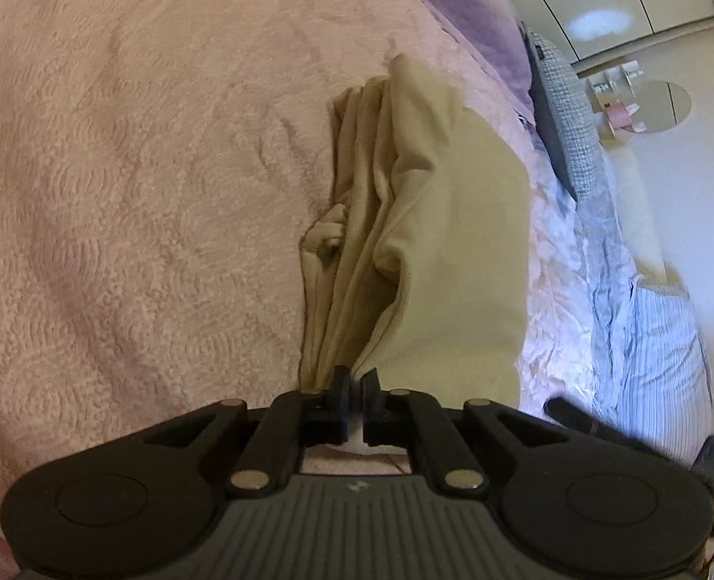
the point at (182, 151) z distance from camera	14.9 cm
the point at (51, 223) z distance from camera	9.7 cm
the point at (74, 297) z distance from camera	10.2 cm
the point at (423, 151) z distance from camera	18.3 cm
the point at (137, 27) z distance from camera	13.6 cm
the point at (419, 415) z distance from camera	8.8 cm
